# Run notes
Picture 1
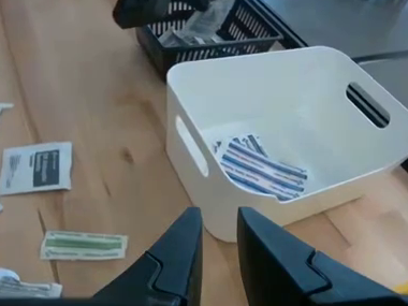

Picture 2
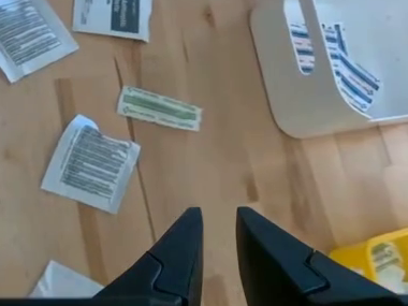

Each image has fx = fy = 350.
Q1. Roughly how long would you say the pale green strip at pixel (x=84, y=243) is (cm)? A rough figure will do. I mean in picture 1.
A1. I'd say 6 cm.

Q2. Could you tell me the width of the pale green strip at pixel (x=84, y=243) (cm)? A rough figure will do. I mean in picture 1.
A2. Best guess: 2 cm.

